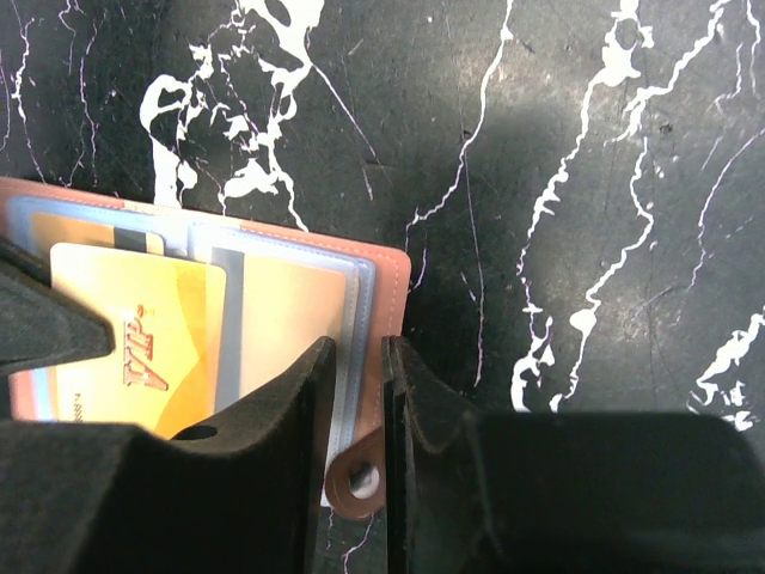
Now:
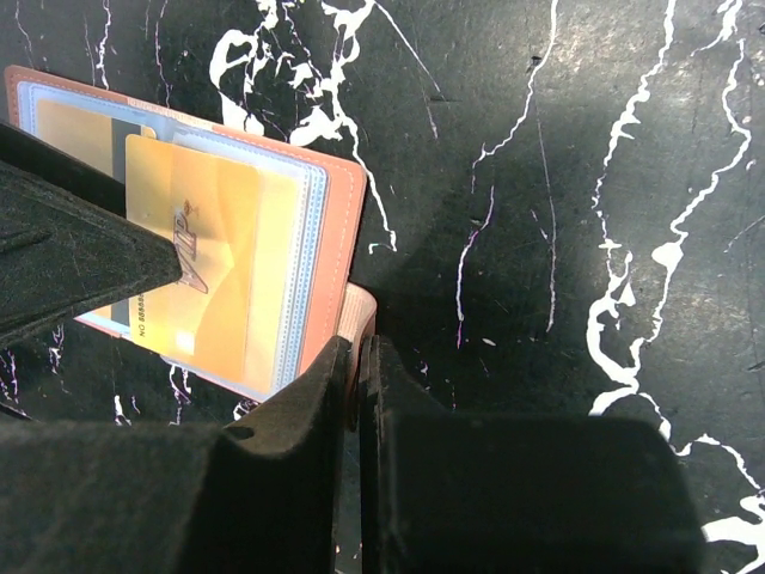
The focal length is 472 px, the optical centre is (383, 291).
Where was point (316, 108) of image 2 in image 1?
[251, 160]
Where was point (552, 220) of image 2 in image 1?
[480, 283]
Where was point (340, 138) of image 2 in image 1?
[275, 192]
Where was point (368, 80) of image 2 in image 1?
[305, 139]
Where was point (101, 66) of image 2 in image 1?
[17, 96]
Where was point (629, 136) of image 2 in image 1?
[550, 212]
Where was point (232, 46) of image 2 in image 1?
[164, 91]
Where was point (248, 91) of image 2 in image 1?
[180, 138]
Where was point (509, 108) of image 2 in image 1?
[441, 177]
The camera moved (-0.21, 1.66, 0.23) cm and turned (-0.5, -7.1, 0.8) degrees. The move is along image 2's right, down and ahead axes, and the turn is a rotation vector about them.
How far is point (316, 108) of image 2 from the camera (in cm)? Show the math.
Match in image 1: (251, 160)
Lens distortion: small
Corrected for the turn = (251, 160) rotated by (0.5, 7.1, -0.8) degrees = (310, 160)
Shift in y = 160 − 108 = 52 px
Pixels from centre = 160 − 291 = -131 px
Depth = (focal length × move down − pixels from centre × move ahead) ÷ shift = (472 × 1.66 − (-131) × 0.23) ÷ 52 = (783.52 − (-30.13)) ÷ 52 = 813.65 ÷ 52 = 15.6 cm
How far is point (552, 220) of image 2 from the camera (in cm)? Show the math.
Match in image 1: (480, 283)
Lens distortion: small
Corrected for the turn = (480, 283) rotated by (0.5, 7.1, -0.8) degrees = (543, 277)
Shift in y = 277 − 220 = 57 px
Pixels from centre = 277 − 291 = -14 px
Depth = (focal length × move down − pixels from centre × move ahead) ÷ shift = (472 × 1.66 − (-14) × 0.23) ÷ 57 = (783.52 − (-3.22)) ÷ 57 = 786.74 ÷ 57 = 13.8 cm
